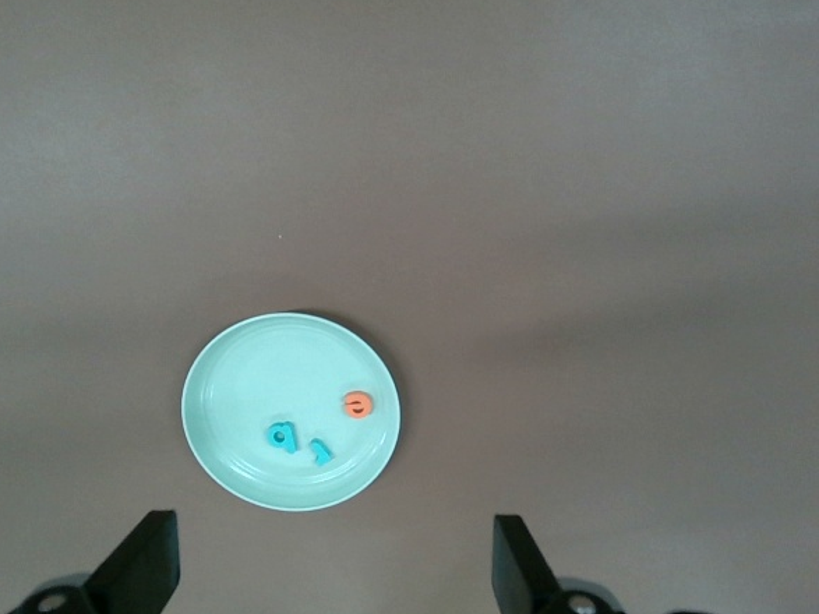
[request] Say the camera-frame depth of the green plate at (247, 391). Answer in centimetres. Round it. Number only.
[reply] 50
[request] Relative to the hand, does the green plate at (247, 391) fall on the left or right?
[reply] left
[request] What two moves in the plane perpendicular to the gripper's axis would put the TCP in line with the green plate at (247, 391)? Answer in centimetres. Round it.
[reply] 11 left, 4 down
